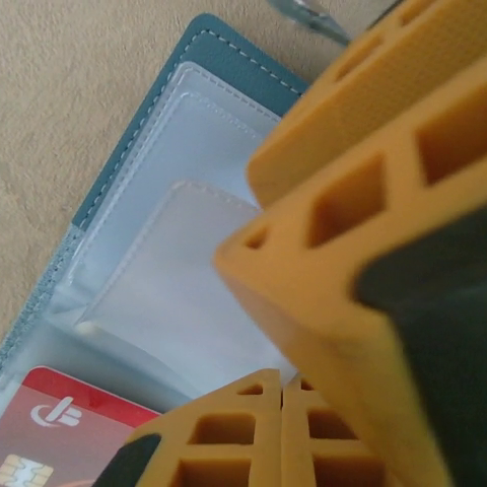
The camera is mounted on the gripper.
[request] In the gripper's own coordinates, how far up or down is the red credit card near 61,428 from its approach axis in centimetres?
[reply] 1.3 cm down
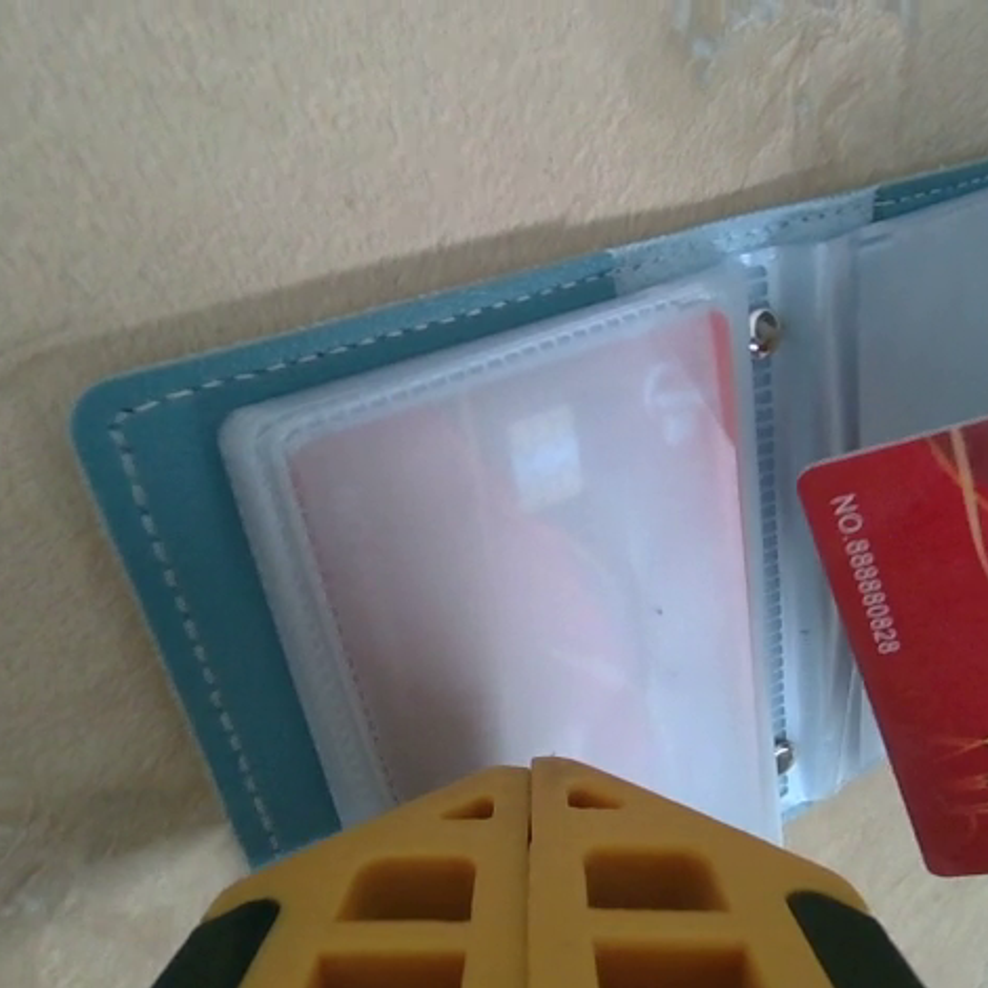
[request] In the gripper's own coordinates, how far up or down is the case near 936,299 from its approach axis?
Options: 4.5 cm down | 4.5 cm up
[reply] 4.5 cm up
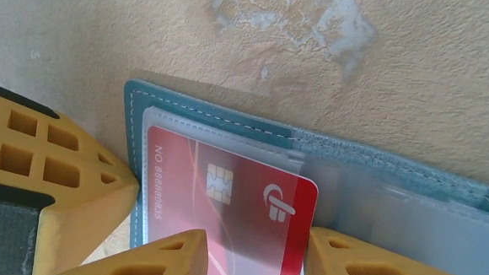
[request] In the gripper's own coordinates, how far up or down is the card holder near 459,224 from its approach axis in centimetres?
[reply] 1.9 cm up
